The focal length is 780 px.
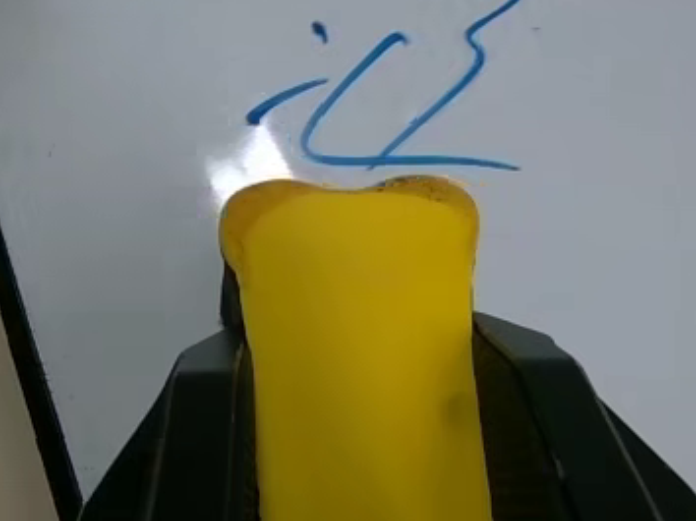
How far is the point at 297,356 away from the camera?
8.5cm

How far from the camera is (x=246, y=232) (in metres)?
0.094

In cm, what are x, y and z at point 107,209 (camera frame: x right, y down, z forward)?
(-5.1, -1.1, 16.2)

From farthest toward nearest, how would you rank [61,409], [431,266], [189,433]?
1. [61,409]
2. [431,266]
3. [189,433]

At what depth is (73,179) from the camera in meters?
0.164

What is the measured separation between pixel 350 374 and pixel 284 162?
94 millimetres

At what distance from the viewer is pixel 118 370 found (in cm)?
14.9

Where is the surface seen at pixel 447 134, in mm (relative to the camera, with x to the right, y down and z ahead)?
(22, -28, 174)

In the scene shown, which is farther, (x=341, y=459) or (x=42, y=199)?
(x=42, y=199)

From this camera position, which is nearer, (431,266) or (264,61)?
(431,266)

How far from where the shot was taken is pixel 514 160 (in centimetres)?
17.3

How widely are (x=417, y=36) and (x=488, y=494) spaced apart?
12.7 cm

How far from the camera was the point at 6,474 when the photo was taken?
0.142 meters

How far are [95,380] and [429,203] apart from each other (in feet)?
0.272

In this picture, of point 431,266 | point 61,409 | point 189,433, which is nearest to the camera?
point 189,433

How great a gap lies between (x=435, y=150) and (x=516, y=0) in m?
0.046

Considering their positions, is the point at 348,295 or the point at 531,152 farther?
the point at 531,152

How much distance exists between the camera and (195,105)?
0.569 feet

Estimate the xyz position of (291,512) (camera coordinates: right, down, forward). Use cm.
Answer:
(-0.6, 2.5, 7.6)

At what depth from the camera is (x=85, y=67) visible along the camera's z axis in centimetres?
17.6

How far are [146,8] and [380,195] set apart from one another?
4.45 inches

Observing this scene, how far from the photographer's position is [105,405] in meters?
0.146
